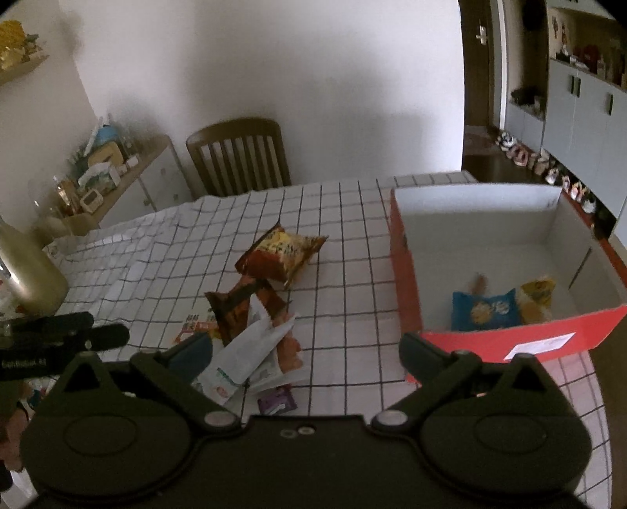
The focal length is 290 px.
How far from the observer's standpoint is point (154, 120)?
3.452 ft

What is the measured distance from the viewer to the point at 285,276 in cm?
38.0

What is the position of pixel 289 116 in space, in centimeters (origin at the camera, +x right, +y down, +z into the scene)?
(-7.3, -61.6, 107.5)

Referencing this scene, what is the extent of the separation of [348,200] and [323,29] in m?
0.790

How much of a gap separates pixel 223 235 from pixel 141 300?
0.651 ft

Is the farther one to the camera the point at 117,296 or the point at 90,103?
the point at 90,103

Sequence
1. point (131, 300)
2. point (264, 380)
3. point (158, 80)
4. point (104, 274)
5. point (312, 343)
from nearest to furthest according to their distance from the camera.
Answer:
point (264, 380) < point (312, 343) < point (131, 300) < point (104, 274) < point (158, 80)

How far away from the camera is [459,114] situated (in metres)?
1.005

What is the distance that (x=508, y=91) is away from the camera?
6.273 feet

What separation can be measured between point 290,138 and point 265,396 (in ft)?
3.574

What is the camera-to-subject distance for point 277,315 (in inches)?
14.60

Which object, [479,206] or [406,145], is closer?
[479,206]

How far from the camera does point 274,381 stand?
0.286 m

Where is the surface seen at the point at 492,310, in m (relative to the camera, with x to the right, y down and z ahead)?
(0.206, 0.048, 0.275)

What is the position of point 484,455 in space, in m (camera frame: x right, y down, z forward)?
(0.033, 0.036, 0.039)

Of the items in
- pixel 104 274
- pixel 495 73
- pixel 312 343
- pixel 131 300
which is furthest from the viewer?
pixel 495 73

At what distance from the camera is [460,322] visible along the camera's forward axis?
293 mm

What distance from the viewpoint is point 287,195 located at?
1.942ft

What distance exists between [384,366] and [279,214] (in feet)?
1.160

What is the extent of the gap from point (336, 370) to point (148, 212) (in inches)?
38.08

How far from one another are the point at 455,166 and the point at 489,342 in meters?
1.247

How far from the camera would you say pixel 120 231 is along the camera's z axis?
65.0cm
